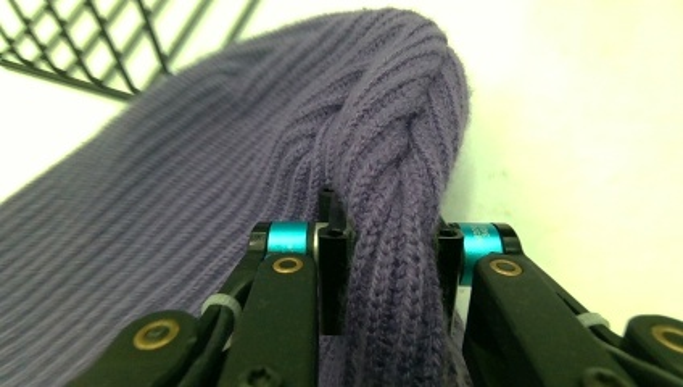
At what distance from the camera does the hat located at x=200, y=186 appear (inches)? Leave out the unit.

4.7

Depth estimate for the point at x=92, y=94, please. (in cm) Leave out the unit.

19.5

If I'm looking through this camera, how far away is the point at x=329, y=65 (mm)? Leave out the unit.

121

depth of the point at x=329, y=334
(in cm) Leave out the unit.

8.5

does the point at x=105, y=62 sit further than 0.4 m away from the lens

no

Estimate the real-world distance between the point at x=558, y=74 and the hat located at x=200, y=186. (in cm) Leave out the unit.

14.2

